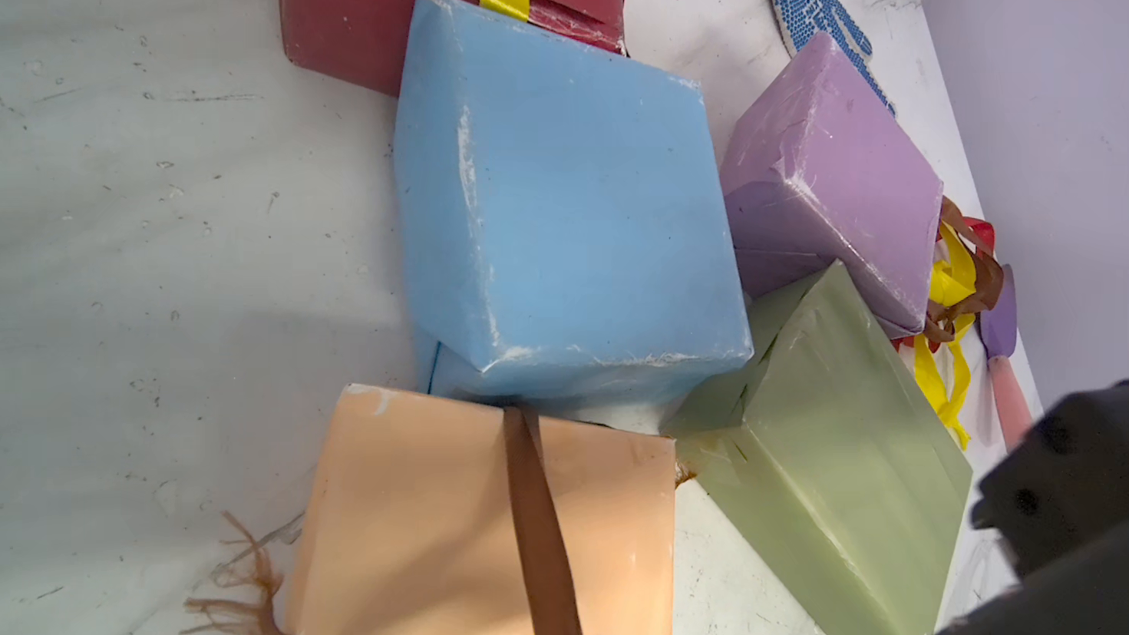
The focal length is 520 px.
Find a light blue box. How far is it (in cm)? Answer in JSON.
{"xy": [568, 253], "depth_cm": 19.0}
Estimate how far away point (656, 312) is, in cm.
20.6
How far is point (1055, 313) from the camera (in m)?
0.61
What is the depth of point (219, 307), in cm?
19.7
